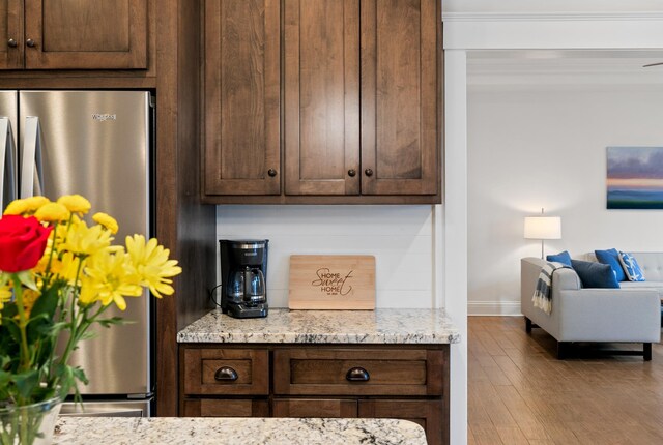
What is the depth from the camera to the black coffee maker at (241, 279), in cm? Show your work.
Edges: (244, 239), (244, 318)
Real size across the view ≈ 33.4 cm
Apparent size = 318 − 239 = 79 px
Focal length ≈ 580 px
Distance = focal length × real size ÷ apparent size = 580 × 33.4 ÷ 79 = 245.2 cm
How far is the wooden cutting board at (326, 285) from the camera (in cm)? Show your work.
Edges: (288, 282), (375, 282)
Real size across the view ≈ 39.9 cm
Apparent size = 375 − 288 = 87 px
Distance = focal length × real size ÷ apparent size = 580 × 39.9 ÷ 87 = 266.0 cm
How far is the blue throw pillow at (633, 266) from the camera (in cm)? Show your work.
Edges: (625, 252), (638, 282)
Real size across the view ≈ 38.6 cm
Apparent size = √((638 − 625)² + (282 − 252)²) = 33 px
Distance = focal length × real size ÷ apparent size = 580 × 38.6 ÷ 33 = 678.4 cm
